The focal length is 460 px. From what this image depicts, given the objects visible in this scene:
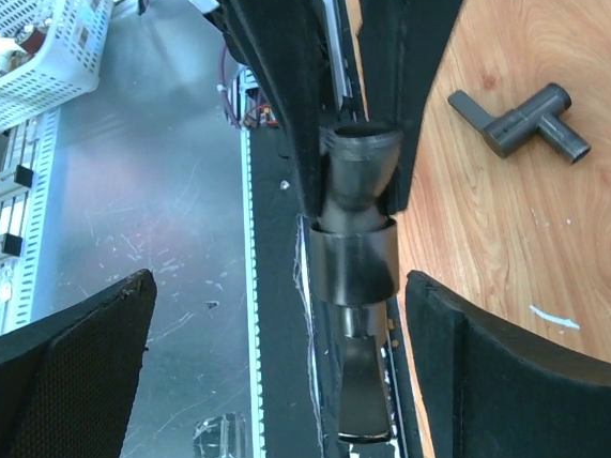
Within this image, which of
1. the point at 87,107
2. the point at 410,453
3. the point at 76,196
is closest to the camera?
the point at 410,453

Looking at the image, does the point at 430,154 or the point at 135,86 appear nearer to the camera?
the point at 430,154

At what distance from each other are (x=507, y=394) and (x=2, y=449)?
8.3 centimetres

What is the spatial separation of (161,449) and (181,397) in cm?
5.1

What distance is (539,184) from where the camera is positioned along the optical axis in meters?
0.362

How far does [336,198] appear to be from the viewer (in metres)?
0.135

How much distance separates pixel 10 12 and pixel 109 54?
0.266m

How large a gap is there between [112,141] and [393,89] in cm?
59.1

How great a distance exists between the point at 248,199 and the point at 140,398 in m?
0.233

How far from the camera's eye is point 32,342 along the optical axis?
0.086m

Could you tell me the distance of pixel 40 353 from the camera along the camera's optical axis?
8.3 cm

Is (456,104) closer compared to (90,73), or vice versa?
(456,104)

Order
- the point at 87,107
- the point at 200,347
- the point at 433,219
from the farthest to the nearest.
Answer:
the point at 87,107 → the point at 200,347 → the point at 433,219

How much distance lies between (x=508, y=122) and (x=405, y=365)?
0.686ft

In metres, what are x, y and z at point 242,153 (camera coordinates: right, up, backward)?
(-0.070, 0.084, -0.510)

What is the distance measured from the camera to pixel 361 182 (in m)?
0.123

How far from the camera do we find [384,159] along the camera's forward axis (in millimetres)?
116

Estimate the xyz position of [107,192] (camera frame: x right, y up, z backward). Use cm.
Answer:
(-26.0, 4.9, -59.9)

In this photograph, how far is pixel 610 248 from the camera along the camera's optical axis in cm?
32.7

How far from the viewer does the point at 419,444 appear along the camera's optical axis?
1.143ft

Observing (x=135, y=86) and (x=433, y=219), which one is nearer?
(x=433, y=219)

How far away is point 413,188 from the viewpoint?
1.342ft

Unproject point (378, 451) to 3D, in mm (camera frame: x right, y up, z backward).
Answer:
(56, -171, -356)
